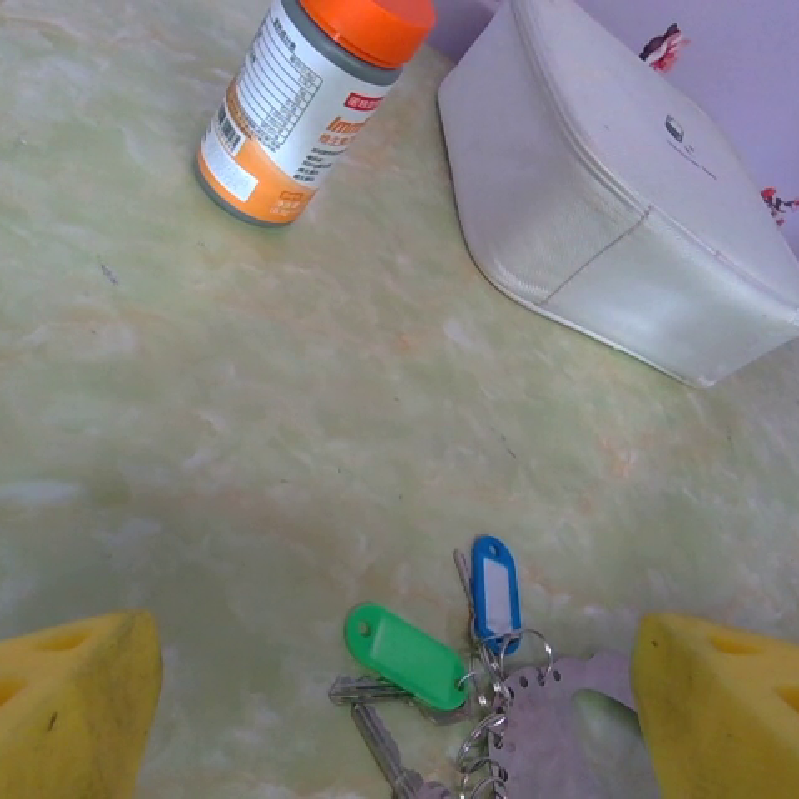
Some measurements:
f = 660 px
Which would a vertical shutter slit moving right-to-left across the frame expose first, the blue tag located at (496,606) or the bare silver key located at (375,731)?
A) the bare silver key
B) the blue tag
B)
Suppose the blue tag located at (496,606) leans over sideways onto the bare silver key located at (375,731). Which side of the blue tag located at (496,606) should be propped, right or left, camera's view?
A) right
B) left
B)
